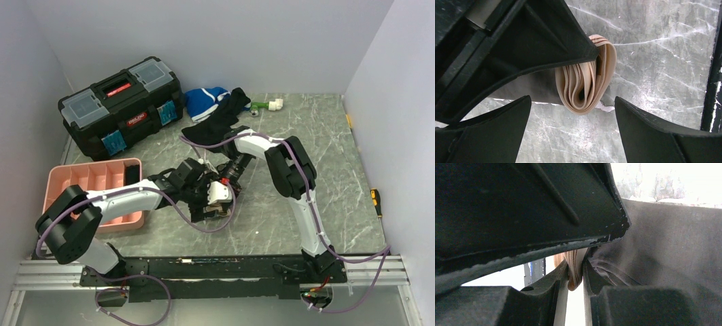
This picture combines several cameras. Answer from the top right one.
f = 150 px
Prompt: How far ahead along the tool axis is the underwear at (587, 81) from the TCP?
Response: Around 0.7 centimetres forward.

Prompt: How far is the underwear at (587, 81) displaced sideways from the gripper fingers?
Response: Approximately 1.4 centimetres to the right.

